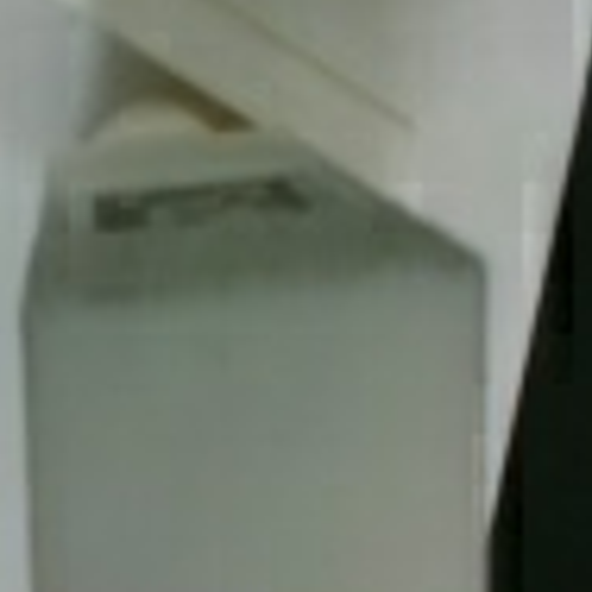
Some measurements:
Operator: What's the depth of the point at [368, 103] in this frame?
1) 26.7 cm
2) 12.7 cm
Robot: 2)
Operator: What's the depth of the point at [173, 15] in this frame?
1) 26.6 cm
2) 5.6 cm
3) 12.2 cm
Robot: 3)
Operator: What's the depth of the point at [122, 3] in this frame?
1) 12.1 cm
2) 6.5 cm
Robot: 1)
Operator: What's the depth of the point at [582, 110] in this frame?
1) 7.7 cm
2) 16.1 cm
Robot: 2)
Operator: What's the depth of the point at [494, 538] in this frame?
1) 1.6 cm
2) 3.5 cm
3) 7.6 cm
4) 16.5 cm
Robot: 4)
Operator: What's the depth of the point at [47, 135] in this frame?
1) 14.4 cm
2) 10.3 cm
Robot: 1)
